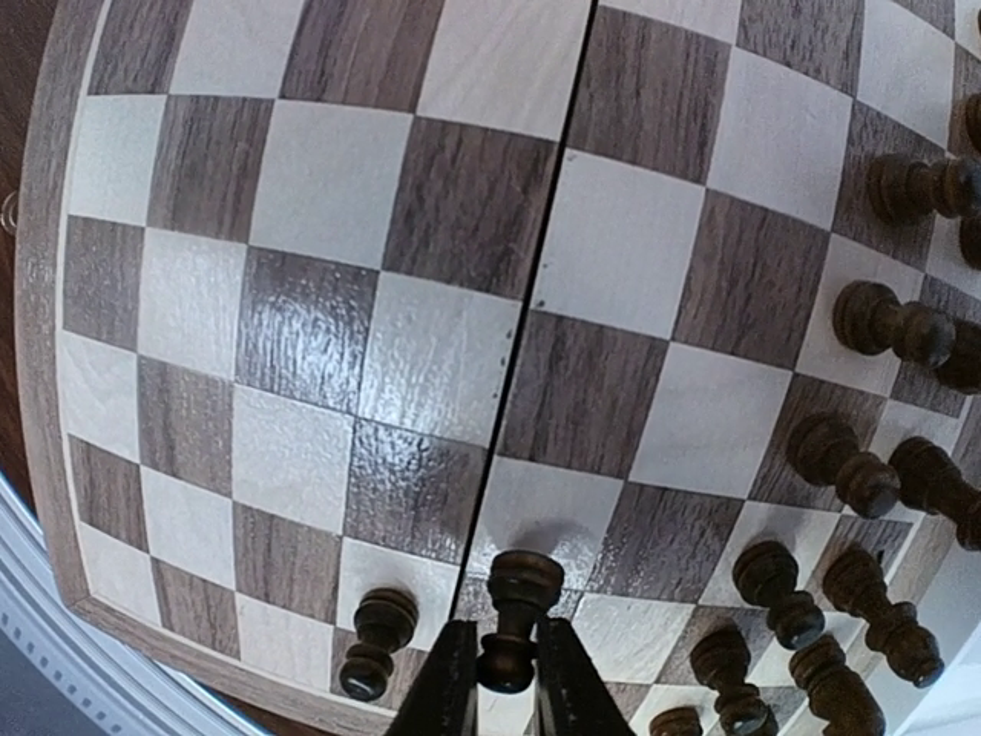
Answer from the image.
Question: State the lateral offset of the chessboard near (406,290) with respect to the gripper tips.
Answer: Left: 1.9 centimetres.

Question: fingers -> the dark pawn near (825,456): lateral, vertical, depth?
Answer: Right: 6.6 centimetres / up: 3.3 centimetres / forward: 1.4 centimetres.

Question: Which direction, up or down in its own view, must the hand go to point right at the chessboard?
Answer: Up.

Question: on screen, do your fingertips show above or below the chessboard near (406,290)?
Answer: Below.

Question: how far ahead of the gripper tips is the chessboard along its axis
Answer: 3.3 centimetres.

